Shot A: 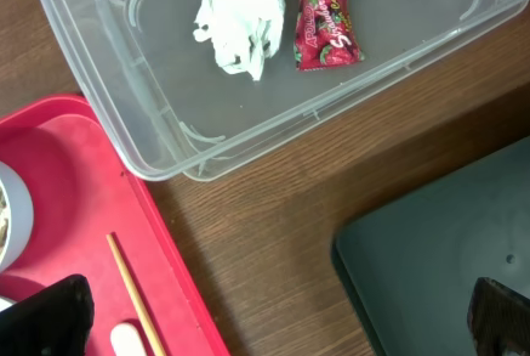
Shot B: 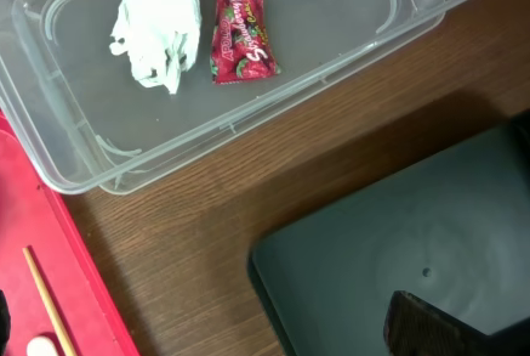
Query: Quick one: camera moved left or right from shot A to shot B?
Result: Right
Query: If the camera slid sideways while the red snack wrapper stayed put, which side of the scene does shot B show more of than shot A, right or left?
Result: Right
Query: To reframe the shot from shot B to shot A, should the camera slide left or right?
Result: Left
